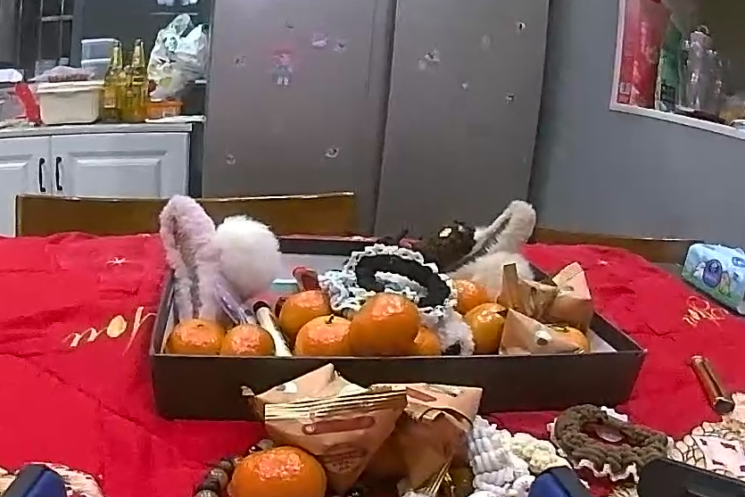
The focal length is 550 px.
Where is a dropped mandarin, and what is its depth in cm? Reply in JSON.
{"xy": [273, 482], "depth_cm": 20.9}
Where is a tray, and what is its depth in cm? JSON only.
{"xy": [188, 385], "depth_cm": 27.9}
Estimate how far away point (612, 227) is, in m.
1.183
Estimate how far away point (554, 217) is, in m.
1.400
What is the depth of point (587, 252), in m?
0.646
